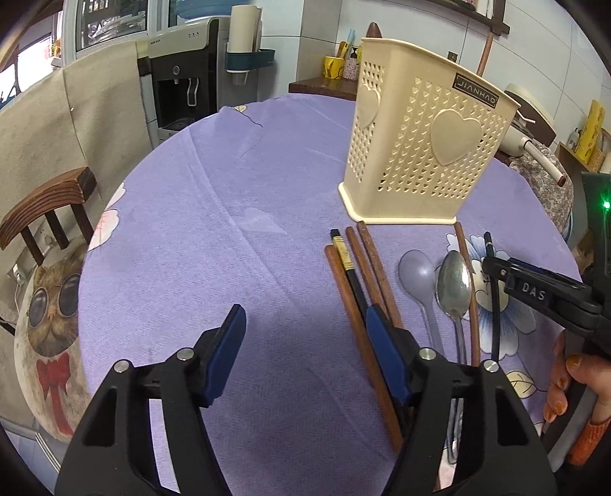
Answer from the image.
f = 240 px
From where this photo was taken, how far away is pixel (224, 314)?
It's 138 millimeters away.

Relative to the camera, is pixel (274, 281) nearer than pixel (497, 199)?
Yes.

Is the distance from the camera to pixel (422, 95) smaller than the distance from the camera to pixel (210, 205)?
Yes.

